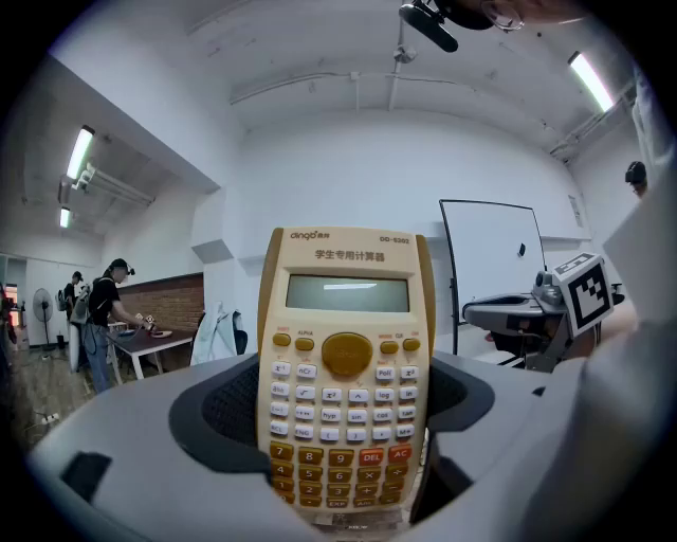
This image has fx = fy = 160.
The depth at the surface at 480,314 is 0.17 m.
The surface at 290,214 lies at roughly 1.29 m from the camera.
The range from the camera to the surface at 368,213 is 1.24 m.
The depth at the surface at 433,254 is 1.33 m.
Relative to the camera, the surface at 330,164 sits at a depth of 1.33 m.
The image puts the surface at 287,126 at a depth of 1.47 m.
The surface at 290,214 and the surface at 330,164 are 0.61 m apart.
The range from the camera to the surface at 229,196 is 1.23 m.
